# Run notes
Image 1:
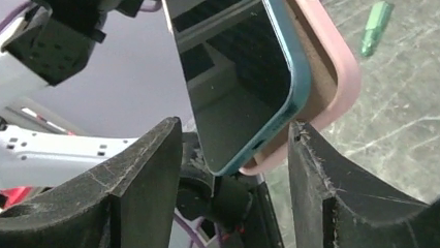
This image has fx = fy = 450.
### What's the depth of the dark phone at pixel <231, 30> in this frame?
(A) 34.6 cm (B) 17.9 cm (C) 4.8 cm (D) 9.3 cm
B

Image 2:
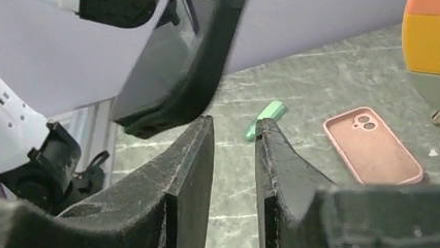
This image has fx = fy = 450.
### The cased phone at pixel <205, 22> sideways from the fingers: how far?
1.1 cm left

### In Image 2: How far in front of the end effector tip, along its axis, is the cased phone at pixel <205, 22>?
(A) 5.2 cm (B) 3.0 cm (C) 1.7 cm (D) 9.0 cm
B

